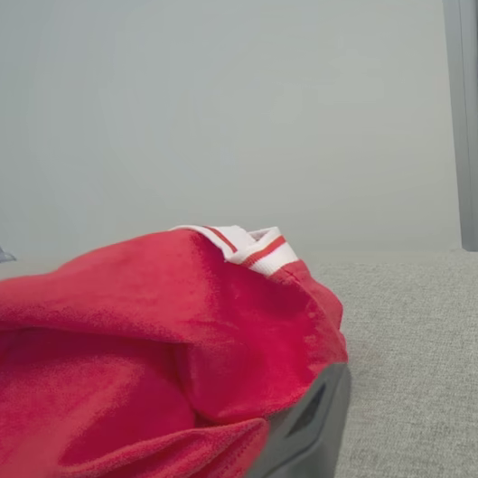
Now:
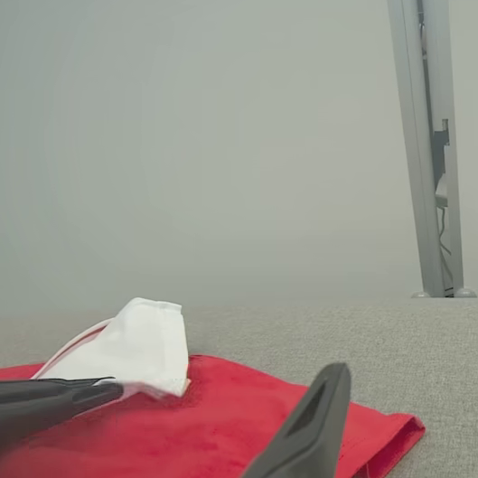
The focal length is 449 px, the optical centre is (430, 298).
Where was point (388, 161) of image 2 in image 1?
[427, 93]
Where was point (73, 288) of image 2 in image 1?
[98, 233]
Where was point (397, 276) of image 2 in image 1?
[433, 229]
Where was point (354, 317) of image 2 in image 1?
[380, 270]
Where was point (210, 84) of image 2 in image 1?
[229, 3]
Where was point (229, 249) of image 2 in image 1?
[253, 195]
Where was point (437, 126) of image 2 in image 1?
out of view
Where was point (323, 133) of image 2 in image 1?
[353, 59]
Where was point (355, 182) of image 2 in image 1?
[389, 119]
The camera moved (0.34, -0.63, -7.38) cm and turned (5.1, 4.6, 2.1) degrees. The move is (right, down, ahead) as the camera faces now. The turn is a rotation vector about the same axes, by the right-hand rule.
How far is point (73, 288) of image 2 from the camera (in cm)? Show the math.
In image 1: (98, 233)
Lens distortion: too large to triangulate
Estimated depth ~ 85.3 cm
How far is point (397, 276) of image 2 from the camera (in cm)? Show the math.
In image 1: (433, 229)
Lens distortion: small
With the camera's turn undone = (433, 229) rotated by (-5.1, -4.6, -2.1) degrees = (395, 270)
Disparity in y = 270 - 276 = -6 px, too small to triangulate
Estimated depth ~ 76.6 cm
